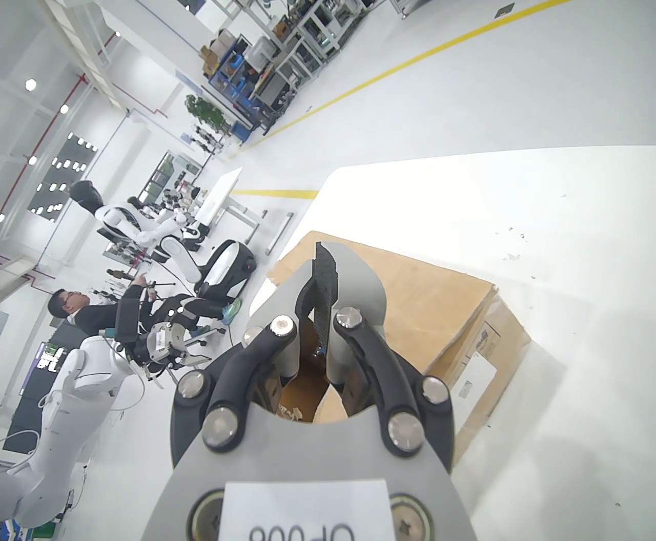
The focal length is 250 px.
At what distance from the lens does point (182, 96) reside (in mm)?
5315

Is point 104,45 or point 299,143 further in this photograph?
point 104,45

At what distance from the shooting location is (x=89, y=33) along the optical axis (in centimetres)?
373.8

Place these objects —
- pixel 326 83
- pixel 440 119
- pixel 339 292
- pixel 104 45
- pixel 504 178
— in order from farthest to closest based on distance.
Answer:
pixel 104 45
pixel 326 83
pixel 440 119
pixel 504 178
pixel 339 292

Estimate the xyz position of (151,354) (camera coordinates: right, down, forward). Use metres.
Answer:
(-0.308, 0.167, 0.447)

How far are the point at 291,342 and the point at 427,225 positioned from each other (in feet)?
1.47

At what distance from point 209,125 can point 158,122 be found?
1442 millimetres

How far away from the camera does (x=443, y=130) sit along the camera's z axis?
1.43 metres

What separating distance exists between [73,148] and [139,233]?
19.349 ft

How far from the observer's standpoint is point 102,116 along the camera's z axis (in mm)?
5299

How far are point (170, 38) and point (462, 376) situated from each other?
20.402 ft

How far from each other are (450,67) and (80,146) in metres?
7.32

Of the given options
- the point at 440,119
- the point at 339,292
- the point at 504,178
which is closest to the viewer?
the point at 339,292

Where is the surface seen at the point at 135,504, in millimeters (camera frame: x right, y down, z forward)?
(-1592, 2087, 1952)

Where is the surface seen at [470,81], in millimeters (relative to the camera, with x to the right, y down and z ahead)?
(958, -1157, 1445)

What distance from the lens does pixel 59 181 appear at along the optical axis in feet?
16.54

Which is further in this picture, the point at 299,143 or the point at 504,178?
the point at 299,143

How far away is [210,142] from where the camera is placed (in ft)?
18.60

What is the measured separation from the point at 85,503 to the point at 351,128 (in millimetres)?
5306

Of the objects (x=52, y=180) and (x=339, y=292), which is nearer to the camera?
(x=339, y=292)

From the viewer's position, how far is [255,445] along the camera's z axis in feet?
0.18

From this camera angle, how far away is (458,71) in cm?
155.9

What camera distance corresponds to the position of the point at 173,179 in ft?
18.69
